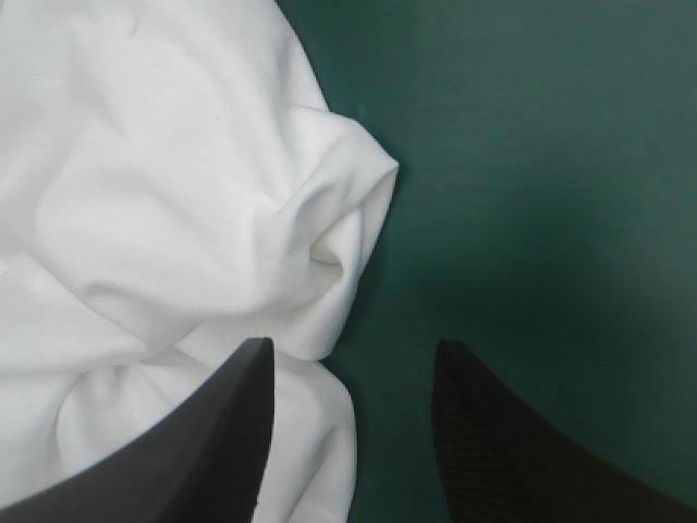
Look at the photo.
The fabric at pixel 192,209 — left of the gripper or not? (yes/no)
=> Yes
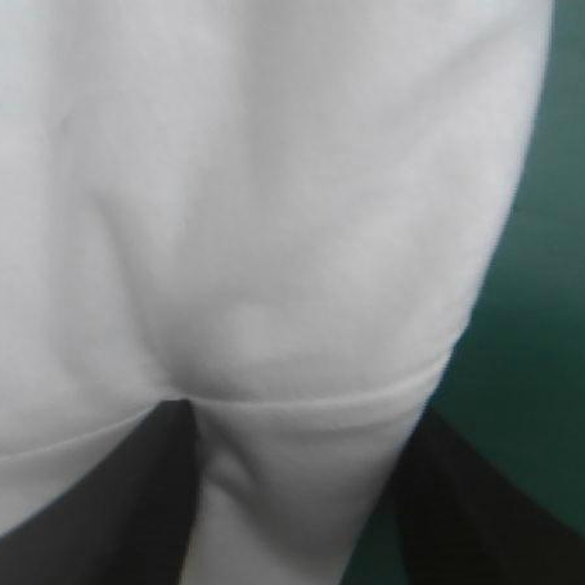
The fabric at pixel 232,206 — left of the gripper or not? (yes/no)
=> Yes
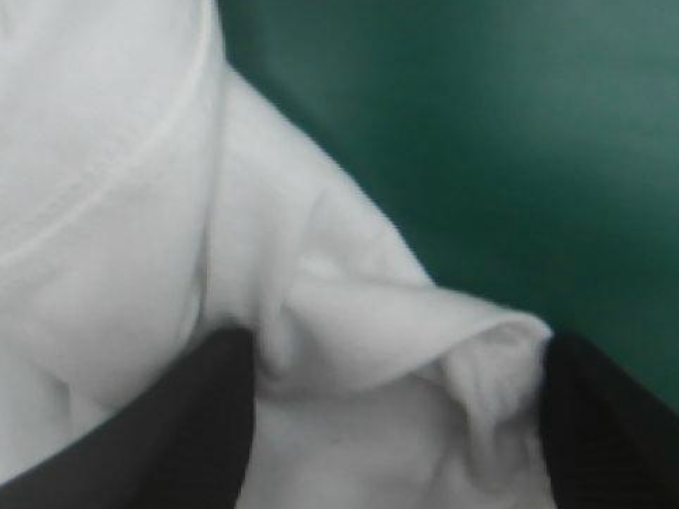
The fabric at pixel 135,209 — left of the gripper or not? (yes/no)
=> Yes
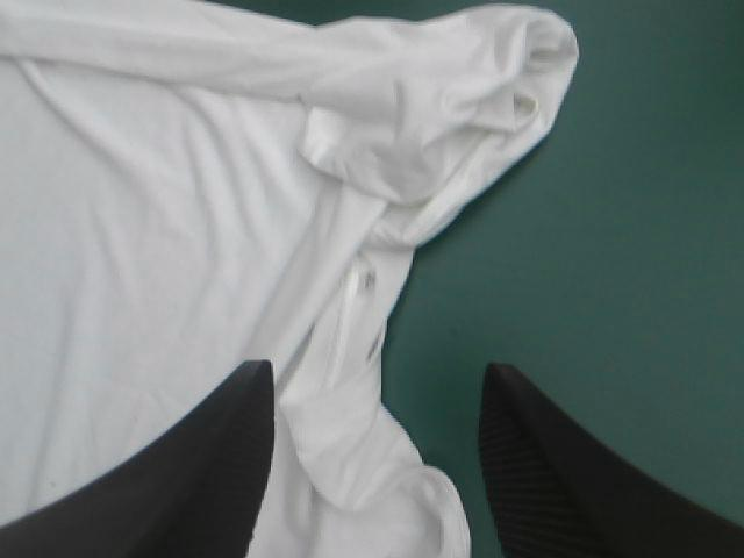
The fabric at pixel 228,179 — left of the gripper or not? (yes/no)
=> Yes
